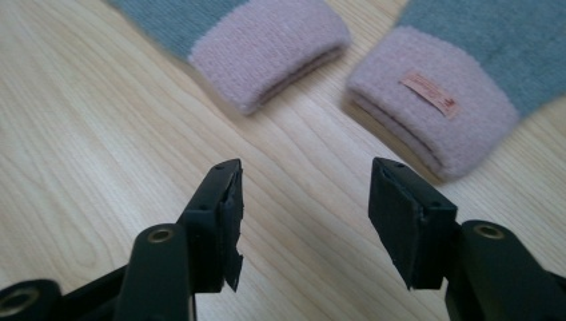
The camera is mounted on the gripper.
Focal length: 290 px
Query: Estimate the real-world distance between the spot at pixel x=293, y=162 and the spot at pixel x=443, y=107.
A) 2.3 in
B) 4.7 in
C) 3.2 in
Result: C
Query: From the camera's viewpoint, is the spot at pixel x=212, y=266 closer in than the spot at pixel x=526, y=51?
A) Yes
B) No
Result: A
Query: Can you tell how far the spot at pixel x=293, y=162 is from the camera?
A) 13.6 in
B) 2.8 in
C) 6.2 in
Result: C
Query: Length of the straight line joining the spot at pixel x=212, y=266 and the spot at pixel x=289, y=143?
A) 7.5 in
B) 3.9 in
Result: B
